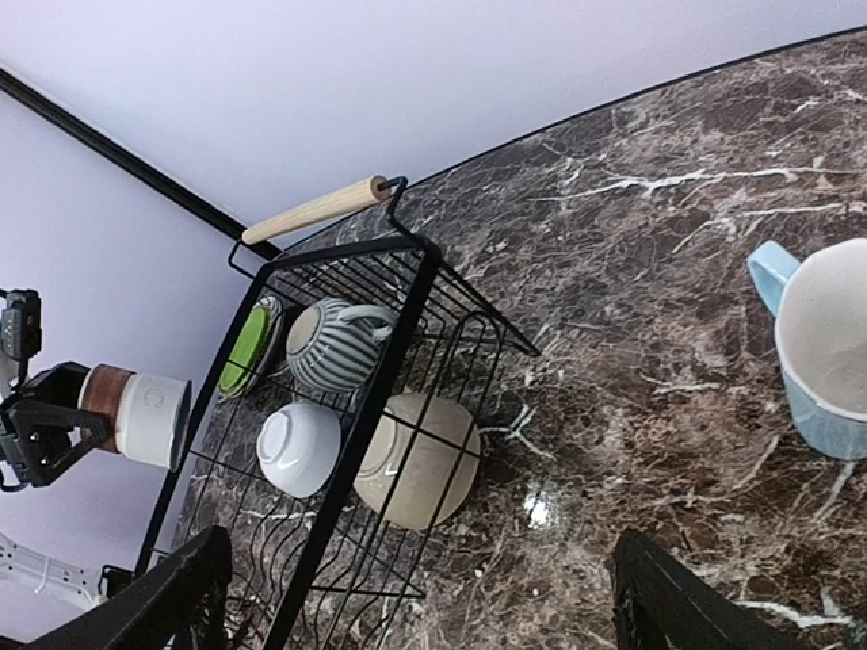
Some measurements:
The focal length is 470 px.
Question: To grab the grey-striped mug at <335, 339>, do I steer left or right?
A: right
B: left
Answer: B

Question: From the tips of the fingers, how far is it to the light-blue mug at <817, 297>?
A: 4.7 inches
B: 8.0 inches
Answer: B

Question: Give the along-axis distance from the fingertip plane to the grey-striped mug at <335, 339>.
A: 25.9 inches
B: 13.5 inches
C: 7.0 inches
D: 49.7 inches
Answer: B

